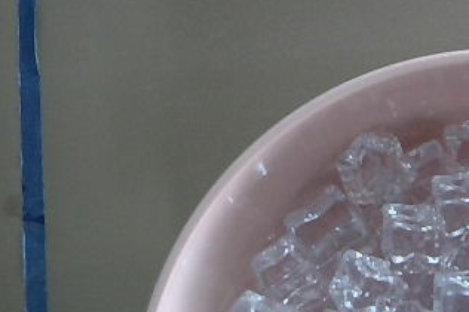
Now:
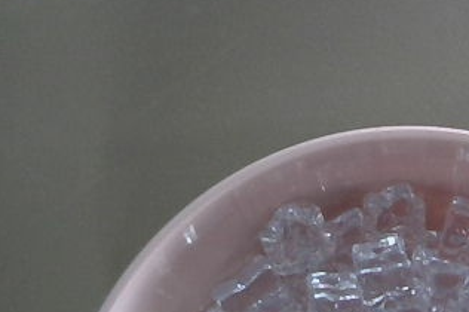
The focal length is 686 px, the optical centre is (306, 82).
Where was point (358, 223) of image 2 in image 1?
[437, 155]
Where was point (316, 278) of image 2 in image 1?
[393, 209]
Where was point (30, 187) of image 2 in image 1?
[96, 114]
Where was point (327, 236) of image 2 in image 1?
[406, 167]
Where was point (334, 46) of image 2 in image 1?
out of view
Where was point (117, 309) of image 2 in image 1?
[201, 227]
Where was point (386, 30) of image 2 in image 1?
out of view
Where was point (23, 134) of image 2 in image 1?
[88, 60]
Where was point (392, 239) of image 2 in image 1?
out of view
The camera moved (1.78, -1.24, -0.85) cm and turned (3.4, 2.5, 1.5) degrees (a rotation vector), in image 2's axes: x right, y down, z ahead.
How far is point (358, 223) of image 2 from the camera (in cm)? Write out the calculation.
In image 1: (437, 155)
Lens distortion: small
Without the rotation = (437, 155) rotated by (-3.4, -2.5, -1.5) degrees = (410, 193)
Disparity in x = 410 - 358 = 52 px
Pixels from centre = 410 - 306 = 104 px
Depth = (focal length * move right - pixels from centre * move ahead) / disparity = (686 * 1.78 - 104 * (-0.85)) / 52 = (1221.08 - (-88.4)) / 52 = 1309.48 / 52 = 25.2 cm
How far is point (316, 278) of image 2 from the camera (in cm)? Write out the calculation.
In image 1: (393, 209)
Lens distortion: small
Without the rotation = (393, 209) rotated by (-3.4, -2.5, -1.5) degrees = (367, 249)
Disparity in x = 367 - 316 = 51 px
Pixels from centre = 367 - 306 = 61 px
Depth = (focal length * move right - pixels from centre * move ahead) / disparity = (686 * 1.78 - 61 * (-0.85)) / 51 = (1221.08 - (-51.85)) / 51 = 1272.93 / 51 = 25.0 cm
